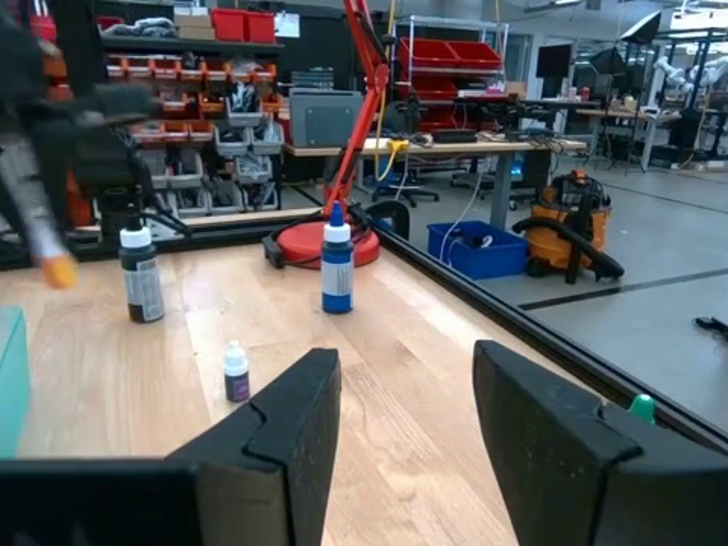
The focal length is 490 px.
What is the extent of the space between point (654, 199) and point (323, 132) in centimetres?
393.7

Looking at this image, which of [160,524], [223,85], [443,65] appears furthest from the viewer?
[443,65]

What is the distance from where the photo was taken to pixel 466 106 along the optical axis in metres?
3.30

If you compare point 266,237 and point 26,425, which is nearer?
point 26,425

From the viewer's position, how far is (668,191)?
5.05m

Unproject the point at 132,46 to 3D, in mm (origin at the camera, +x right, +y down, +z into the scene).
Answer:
(-985, -965, 2068)

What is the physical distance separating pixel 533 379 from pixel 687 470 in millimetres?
35

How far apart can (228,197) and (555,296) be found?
1.85 m

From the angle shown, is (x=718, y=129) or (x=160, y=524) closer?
(x=160, y=524)

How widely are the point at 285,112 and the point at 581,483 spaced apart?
245.2 cm

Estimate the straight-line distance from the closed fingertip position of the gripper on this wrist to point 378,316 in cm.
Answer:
42.2

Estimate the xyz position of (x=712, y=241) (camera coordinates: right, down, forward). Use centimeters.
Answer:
(261.6, -23.5, 368.5)

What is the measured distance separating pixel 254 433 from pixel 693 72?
6.12 m

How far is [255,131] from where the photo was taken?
226.4 centimetres

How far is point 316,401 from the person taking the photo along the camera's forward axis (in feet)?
0.24

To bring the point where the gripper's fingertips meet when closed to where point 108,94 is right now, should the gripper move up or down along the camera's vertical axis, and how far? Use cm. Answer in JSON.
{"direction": "up", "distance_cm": 13.4}

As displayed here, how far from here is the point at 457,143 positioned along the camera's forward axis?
8.817 feet

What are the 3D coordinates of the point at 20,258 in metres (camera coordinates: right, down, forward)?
(-0.446, -0.019, 0.629)

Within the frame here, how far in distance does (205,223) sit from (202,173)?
1.68 metres

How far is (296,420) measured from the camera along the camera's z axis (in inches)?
2.66

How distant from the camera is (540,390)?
0.08 metres

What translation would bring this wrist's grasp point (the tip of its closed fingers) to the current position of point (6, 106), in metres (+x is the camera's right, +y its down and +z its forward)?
(-0.217, -0.115, 0.172)

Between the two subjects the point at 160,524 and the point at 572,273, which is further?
the point at 572,273

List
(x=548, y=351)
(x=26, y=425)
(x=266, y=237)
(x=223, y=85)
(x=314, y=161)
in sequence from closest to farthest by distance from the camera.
(x=26, y=425) < (x=548, y=351) < (x=266, y=237) < (x=223, y=85) < (x=314, y=161)

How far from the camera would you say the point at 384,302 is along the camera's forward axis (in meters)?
0.56

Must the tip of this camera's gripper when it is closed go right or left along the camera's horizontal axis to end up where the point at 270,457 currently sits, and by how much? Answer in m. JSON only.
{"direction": "left", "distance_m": 0.021}

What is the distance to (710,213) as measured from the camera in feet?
14.44
